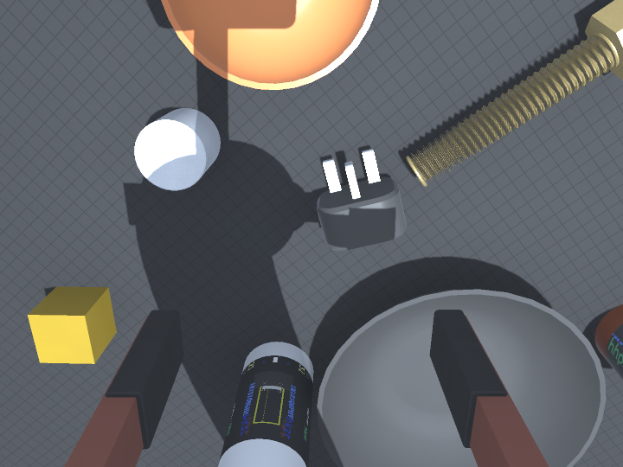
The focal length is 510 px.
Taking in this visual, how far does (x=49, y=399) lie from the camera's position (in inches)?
14.36

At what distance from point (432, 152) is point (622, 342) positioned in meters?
0.16

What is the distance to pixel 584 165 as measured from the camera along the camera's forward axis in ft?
0.93

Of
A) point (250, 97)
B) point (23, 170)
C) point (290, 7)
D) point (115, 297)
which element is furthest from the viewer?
point (115, 297)

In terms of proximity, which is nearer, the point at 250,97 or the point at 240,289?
the point at 250,97

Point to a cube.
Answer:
(73, 325)

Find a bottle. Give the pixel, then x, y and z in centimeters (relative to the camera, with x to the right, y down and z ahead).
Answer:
(271, 410), at (-2.2, 9.7, 27.9)

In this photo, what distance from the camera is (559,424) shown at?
321mm

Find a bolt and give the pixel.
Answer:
(531,94)

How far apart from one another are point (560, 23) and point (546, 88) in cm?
3.8

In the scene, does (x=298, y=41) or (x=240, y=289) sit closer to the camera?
(x=298, y=41)

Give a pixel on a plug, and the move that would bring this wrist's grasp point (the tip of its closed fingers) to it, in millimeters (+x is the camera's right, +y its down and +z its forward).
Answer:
(360,207), offset (26, -47, 84)

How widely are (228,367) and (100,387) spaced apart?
94 millimetres

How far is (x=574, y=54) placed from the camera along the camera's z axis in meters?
0.24

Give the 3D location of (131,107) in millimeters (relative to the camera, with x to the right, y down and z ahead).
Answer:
(-100, -69, 282)

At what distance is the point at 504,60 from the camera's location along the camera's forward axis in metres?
0.27

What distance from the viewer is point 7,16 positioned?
0.873 feet

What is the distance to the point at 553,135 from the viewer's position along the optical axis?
0.914ft

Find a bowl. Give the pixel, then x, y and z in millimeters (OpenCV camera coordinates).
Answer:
[407,400], at (65, 114, 348)

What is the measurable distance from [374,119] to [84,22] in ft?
0.53

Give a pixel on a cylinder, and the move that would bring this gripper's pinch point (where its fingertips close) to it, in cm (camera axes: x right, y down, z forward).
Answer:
[177, 149], offset (-6.5, -7.6, 7.8)

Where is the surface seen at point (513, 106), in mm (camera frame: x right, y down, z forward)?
(100, -63, 252)

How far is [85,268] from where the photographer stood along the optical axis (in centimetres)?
32.2
